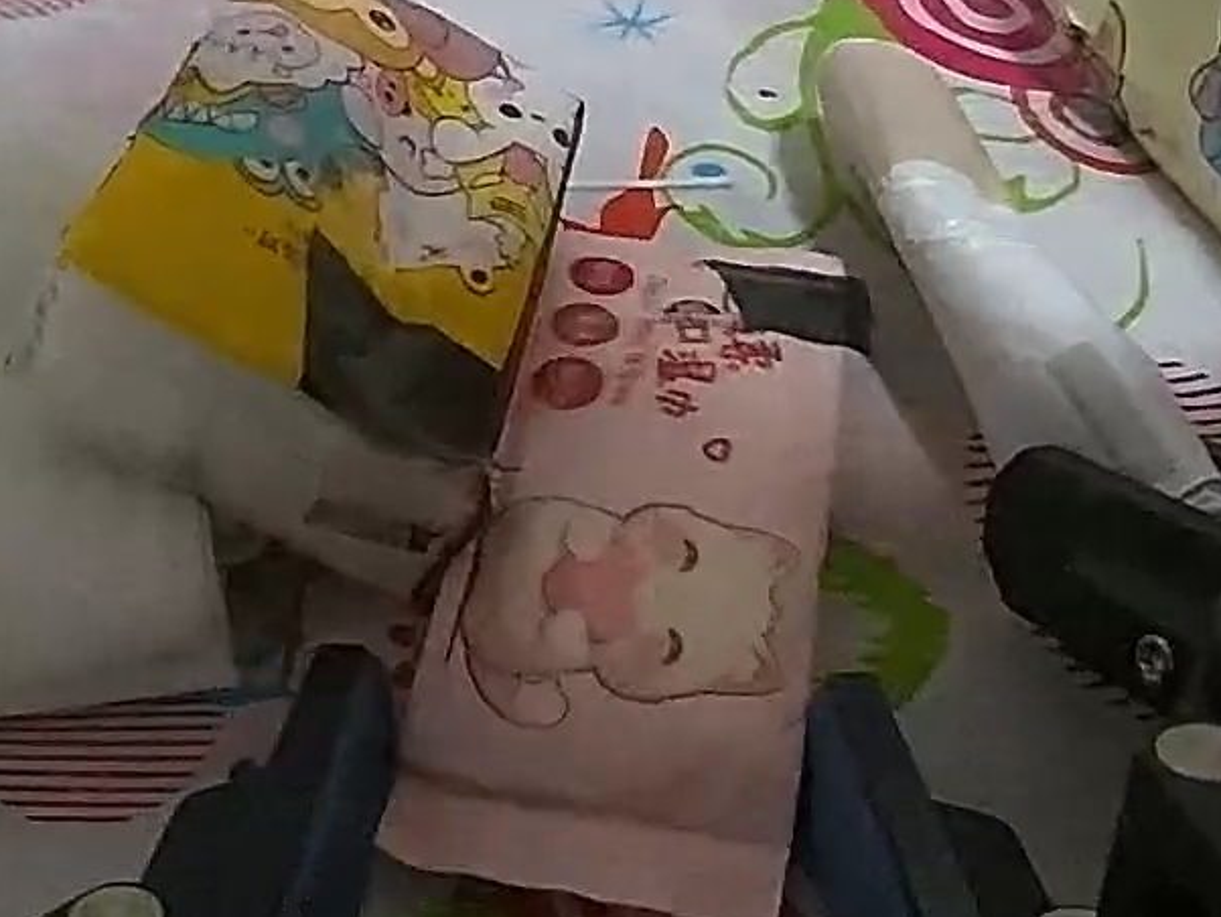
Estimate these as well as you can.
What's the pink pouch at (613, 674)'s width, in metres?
approx. 0.036m
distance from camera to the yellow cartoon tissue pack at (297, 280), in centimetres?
approx. 11.9cm
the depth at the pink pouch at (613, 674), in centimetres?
approx. 12.3cm
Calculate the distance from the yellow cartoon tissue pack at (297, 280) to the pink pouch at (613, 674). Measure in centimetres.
approx. 5.0cm
